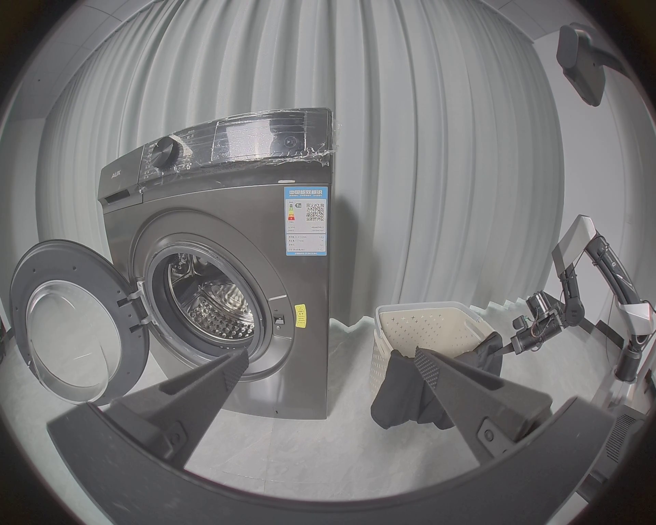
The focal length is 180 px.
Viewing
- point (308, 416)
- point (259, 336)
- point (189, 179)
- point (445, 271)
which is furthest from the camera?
point (445, 271)

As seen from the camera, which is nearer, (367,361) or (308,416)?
(308,416)

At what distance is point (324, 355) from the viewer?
372mm

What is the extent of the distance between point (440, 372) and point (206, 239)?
1.217 ft

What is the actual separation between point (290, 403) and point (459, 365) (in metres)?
0.569

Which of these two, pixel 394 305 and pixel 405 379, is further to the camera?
pixel 394 305

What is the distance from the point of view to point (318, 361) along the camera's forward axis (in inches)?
14.91

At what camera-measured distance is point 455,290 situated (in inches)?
38.67

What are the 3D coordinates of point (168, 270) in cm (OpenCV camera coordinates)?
(-43.0, 2.3, 37.9)

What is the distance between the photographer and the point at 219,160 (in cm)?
22.9

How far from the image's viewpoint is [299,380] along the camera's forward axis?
0.404 metres

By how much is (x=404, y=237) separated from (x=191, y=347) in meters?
0.951

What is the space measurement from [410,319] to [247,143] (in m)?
0.715

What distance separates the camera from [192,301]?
0.596 m

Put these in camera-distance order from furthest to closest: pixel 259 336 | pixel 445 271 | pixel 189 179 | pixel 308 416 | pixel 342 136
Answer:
pixel 445 271, pixel 342 136, pixel 308 416, pixel 259 336, pixel 189 179

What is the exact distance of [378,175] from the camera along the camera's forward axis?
81.0 centimetres

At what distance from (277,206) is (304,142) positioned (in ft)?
0.349

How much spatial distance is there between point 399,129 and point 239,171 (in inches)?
32.28

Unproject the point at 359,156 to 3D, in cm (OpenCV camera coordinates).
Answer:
(13.9, -46.8, 71.3)

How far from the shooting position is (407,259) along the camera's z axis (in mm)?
946

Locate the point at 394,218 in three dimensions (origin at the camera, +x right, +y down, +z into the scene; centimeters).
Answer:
(33.2, -21.3, 84.3)

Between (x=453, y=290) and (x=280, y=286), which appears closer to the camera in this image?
(x=280, y=286)

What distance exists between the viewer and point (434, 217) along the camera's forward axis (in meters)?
0.817
